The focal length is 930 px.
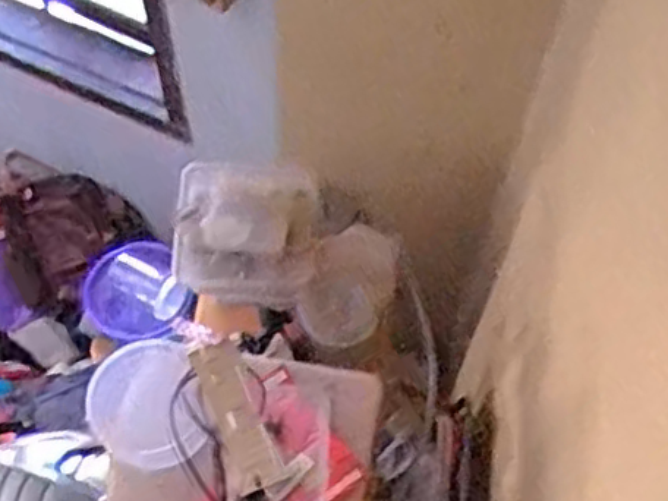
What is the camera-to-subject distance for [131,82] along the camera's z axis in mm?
2155

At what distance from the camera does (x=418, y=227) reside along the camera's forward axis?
1957mm

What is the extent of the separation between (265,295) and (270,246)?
74 mm

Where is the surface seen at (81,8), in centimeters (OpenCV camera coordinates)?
(-56.6, -54.3, 212.6)

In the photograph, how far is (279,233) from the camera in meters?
1.342

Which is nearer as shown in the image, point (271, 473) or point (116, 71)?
point (271, 473)

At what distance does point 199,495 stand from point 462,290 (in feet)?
3.232

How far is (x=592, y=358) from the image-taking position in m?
1.144

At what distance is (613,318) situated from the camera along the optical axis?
3.659 feet

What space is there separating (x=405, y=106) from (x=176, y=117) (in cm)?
60.8

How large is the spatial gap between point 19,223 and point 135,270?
31.53 inches

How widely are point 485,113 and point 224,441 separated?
2.993 ft

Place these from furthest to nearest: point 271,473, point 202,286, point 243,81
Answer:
point 243,81
point 202,286
point 271,473

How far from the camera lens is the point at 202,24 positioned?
5.532 feet

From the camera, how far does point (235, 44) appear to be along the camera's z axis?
1.748m

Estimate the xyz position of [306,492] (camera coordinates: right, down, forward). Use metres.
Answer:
(-0.032, 0.289, 1.102)

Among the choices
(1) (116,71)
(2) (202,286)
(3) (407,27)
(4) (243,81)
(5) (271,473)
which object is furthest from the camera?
(1) (116,71)

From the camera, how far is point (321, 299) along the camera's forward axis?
54.45 inches

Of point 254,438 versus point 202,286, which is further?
point 202,286

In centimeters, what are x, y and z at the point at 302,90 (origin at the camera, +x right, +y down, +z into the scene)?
(-6.0, -30.7, 179.8)

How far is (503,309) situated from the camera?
5.624 feet

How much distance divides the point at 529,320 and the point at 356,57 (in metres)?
0.561

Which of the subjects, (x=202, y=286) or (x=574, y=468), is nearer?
(x=574, y=468)
